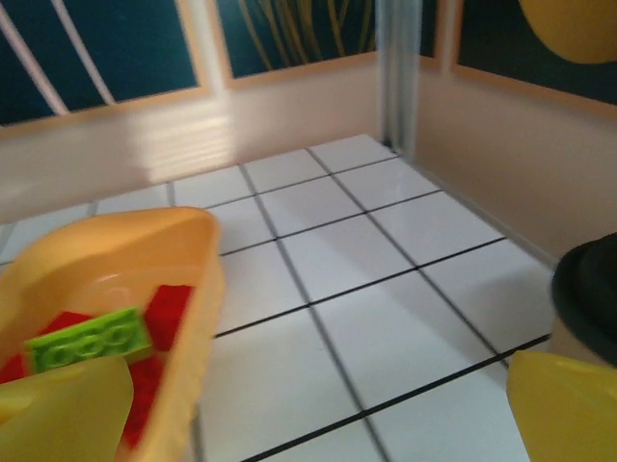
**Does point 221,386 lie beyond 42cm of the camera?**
nope

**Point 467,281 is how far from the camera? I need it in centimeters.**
31.2cm

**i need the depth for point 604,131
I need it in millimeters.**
307mm

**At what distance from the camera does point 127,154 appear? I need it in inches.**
19.5in

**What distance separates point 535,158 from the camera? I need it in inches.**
14.8in

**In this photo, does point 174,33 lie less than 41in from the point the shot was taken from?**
yep

